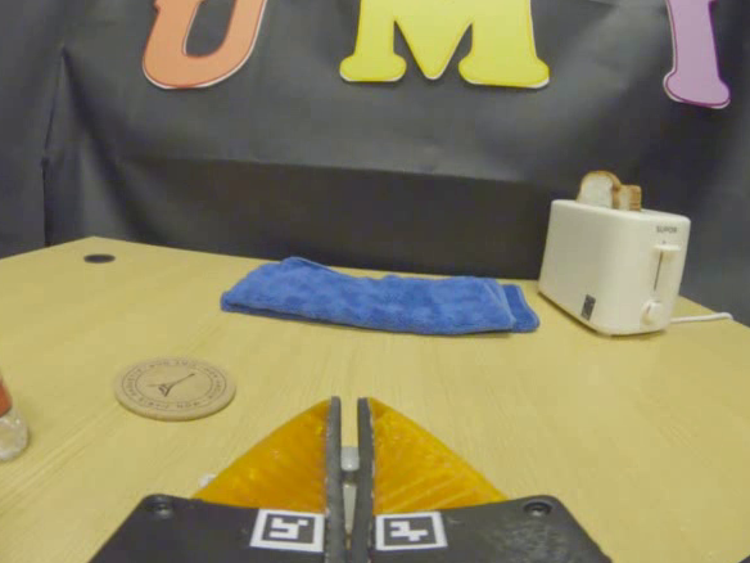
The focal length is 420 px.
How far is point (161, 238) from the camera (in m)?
0.906
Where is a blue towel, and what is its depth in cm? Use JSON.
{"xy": [297, 289], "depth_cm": 52.0}
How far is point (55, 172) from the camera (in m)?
0.877
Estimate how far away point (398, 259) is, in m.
0.769
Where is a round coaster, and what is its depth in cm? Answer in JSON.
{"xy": [172, 388], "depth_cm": 28.3}
